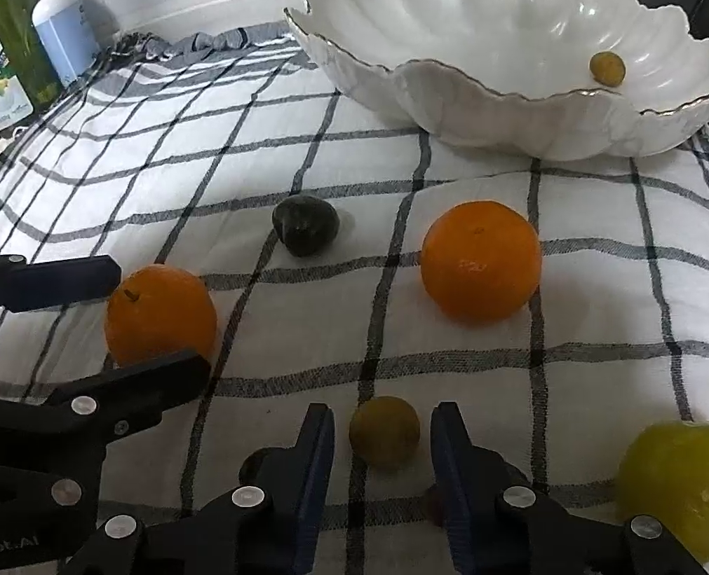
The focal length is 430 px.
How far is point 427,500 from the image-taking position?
12.3 centimetres

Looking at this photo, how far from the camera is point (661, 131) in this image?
0.480 feet

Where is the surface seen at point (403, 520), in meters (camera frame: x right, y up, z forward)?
(0.014, -0.073, 0.121)

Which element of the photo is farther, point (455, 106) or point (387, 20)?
point (387, 20)

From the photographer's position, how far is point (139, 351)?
141 millimetres

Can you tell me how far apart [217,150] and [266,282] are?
122mm

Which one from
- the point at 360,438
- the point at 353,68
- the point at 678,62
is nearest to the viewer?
the point at 360,438

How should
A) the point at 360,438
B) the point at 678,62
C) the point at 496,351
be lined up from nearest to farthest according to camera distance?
the point at 360,438
the point at 496,351
the point at 678,62

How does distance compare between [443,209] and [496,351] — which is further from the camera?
[443,209]

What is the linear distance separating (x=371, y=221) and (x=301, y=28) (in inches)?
4.85

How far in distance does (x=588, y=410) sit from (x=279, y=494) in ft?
0.359

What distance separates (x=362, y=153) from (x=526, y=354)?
0.465ft

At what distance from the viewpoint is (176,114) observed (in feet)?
0.987

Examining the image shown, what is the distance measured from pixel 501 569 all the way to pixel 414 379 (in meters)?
0.091

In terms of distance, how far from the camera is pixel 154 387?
118mm

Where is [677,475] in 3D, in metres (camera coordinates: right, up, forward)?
(0.082, -0.048, 0.080)

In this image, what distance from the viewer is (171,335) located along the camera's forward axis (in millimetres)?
143

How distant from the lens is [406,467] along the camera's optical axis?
0.428 feet

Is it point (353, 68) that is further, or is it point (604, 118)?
point (353, 68)

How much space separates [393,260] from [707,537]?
0.155 m

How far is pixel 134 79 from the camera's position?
1.181 feet

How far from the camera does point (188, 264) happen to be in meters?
0.199

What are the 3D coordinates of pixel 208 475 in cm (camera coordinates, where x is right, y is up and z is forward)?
(-5.2, -6.6, 13.7)
